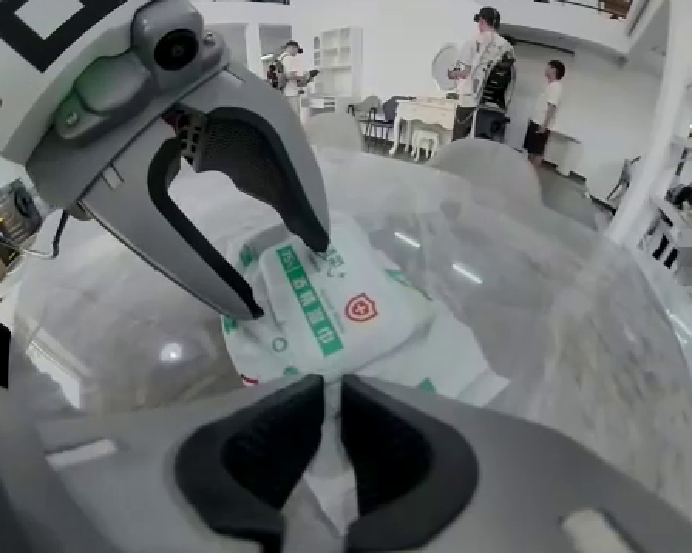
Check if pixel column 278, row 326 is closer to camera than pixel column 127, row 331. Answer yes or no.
Yes.

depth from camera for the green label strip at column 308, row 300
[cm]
13.3

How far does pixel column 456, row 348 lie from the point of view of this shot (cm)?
12.5

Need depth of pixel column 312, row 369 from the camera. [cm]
11.5

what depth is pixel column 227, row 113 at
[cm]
8.9

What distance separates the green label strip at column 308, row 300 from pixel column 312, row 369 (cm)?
3.9

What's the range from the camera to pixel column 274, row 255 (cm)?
15.4

